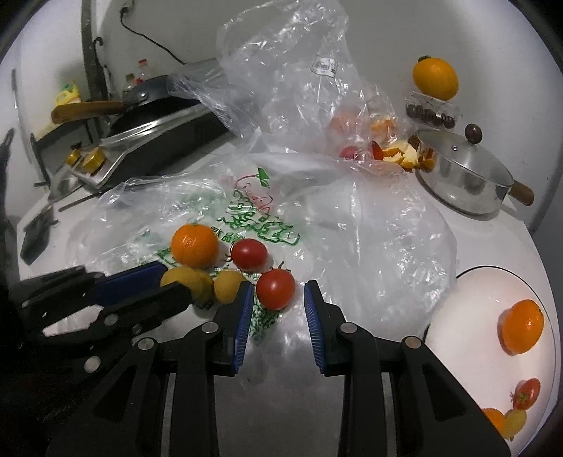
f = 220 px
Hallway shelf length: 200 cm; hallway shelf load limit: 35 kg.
<question>distance from camera to the surface at (190, 297)? No need to be exact.</question>
<answer>11cm.</answer>
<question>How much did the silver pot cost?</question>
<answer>Can't tell from the photo.</answer>
<question>the black pan at (140, 105) further than 80cm from cam
Reply YES or NO.</question>
<answer>NO.</answer>
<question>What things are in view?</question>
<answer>Small fruits or tomatoes, plastic bags, a plate, pots and a black gripper.</answer>
<question>distance the surface at (379, 332) and the orange at (435, 78)
No need to be exact.</question>
<answer>41cm.</answer>
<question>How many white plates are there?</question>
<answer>There is one white plate.</answer>
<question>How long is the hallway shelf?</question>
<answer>The hallway shelf is 200 cm long.</answer>
